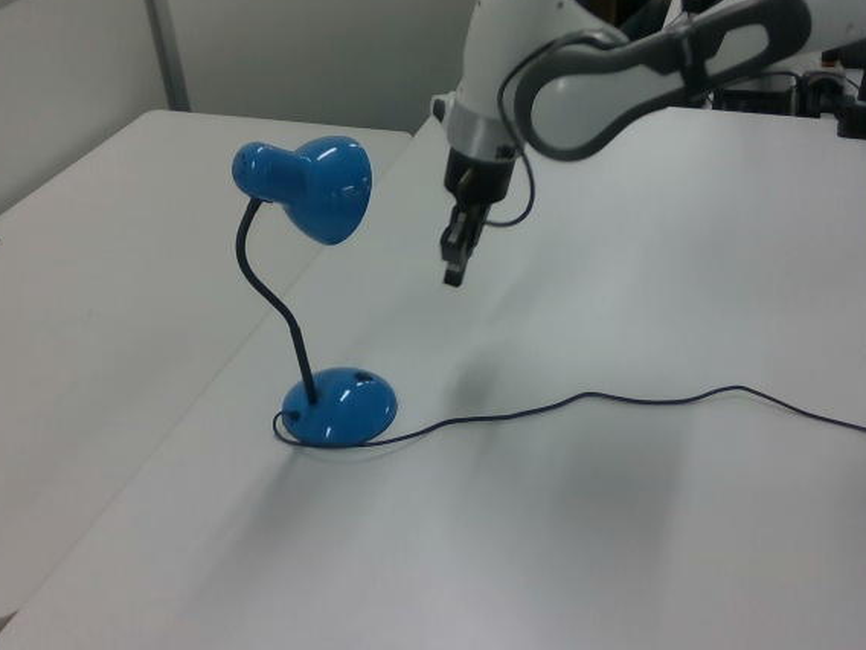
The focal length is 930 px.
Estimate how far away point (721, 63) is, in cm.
80.7
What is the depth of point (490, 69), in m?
0.94
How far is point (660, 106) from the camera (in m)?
0.84
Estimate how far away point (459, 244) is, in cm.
103.5
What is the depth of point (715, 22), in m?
0.80
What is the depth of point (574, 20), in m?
0.92
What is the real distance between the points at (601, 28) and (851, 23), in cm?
22.8
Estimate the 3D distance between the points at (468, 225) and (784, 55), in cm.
37.0
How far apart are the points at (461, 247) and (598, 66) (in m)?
0.27
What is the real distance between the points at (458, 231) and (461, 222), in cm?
1.2
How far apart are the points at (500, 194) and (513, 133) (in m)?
0.08
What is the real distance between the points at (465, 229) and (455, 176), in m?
0.06
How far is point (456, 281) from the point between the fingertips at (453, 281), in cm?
1.7
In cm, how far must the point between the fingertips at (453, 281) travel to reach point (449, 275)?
2.0
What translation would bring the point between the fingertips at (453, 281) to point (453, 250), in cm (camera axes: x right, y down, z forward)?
-0.5, -2.9, -7.9
